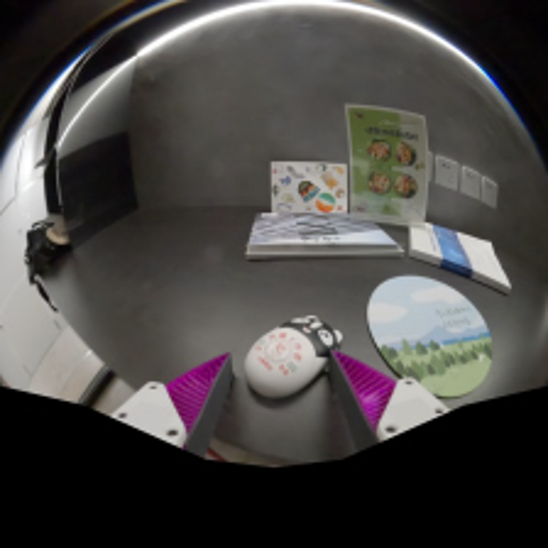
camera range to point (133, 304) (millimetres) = 277
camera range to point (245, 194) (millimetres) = 656
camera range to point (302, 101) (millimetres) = 451
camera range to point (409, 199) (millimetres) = 440
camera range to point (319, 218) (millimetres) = 511
